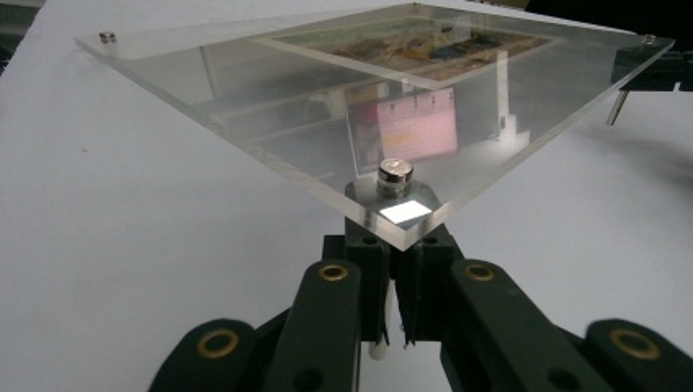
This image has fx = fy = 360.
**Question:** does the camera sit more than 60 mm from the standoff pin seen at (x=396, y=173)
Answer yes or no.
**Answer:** yes

